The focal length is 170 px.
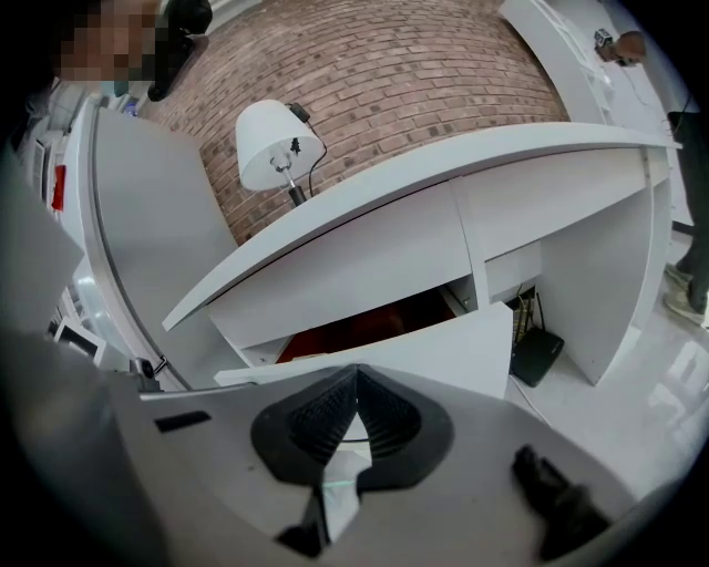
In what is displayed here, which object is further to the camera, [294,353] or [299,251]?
[294,353]

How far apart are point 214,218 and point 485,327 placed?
858 millimetres

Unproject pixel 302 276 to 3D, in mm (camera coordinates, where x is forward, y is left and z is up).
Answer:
(145, 49, 3)

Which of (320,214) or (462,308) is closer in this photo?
(320,214)

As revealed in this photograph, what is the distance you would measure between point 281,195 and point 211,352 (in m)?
0.635

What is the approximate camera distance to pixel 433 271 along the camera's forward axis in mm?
132

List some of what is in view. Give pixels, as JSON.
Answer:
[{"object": "white lamp", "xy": [277, 145]}, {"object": "brick wall", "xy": [421, 79]}]

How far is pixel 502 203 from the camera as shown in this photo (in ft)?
0.347

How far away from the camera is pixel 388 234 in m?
0.124

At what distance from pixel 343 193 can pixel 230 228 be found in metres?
0.885

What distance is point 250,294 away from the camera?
161 mm

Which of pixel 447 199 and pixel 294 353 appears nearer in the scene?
pixel 447 199

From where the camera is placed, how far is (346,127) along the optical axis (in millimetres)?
541

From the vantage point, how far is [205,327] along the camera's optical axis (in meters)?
0.371

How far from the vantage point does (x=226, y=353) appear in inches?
15.80

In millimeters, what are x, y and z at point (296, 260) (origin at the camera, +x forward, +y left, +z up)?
(140, 54, 17)

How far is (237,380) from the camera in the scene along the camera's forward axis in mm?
135
